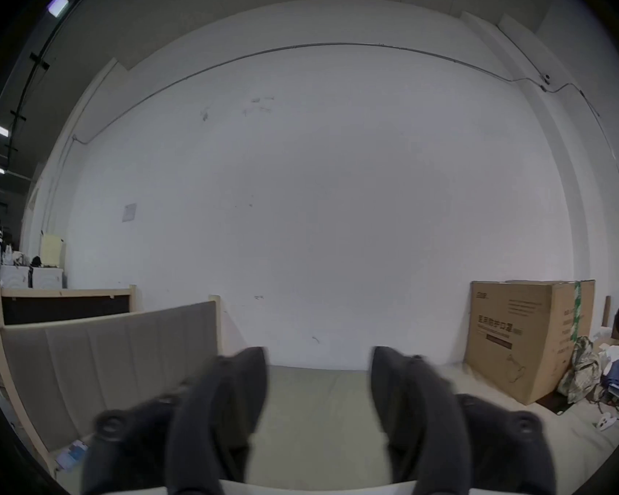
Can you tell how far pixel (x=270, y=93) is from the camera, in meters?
I'd estimate 1.344 m.
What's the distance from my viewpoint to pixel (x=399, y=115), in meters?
1.164 m, roughly.
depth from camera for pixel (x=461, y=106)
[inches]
Depth: 43.2 in.
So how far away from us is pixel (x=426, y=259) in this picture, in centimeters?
I'd estimate 103.0 cm.
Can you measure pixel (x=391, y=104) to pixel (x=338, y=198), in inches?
It comes to 34.1 in.
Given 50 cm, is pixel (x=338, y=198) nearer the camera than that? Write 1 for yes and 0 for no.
0
